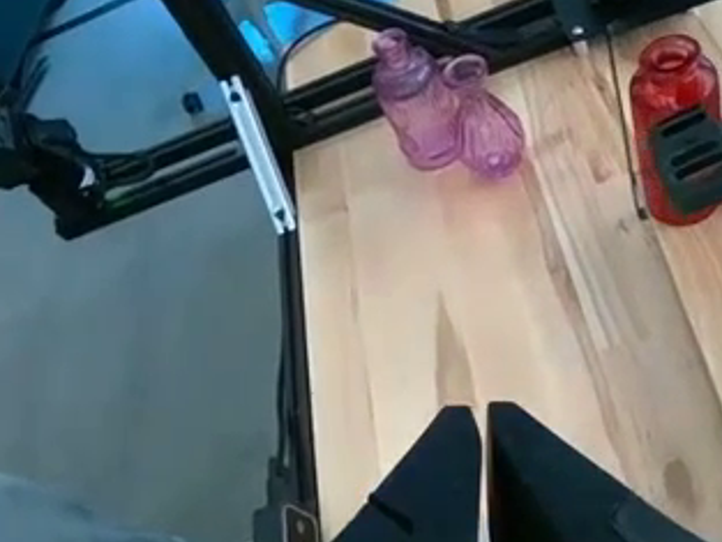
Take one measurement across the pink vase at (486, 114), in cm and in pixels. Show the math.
Actual span: about 10.7 cm
Edges: (473, 55), (500, 177)
Span in the image = sqrt((500 - 473)^2 + (177 - 55)^2) = 125 px
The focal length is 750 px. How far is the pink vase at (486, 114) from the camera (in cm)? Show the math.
Distance from the camera = focal length * actual span / span in the image = 750 * 10.7 / 125 = 64.2 cm
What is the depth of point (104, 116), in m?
2.538
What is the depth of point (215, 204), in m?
2.109
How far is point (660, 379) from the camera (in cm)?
51.7
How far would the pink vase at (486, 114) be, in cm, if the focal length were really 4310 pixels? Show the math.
Distance from the camera = focal length * actual span / span in the image = 4310 * 10.7 / 125 = 368.9 cm
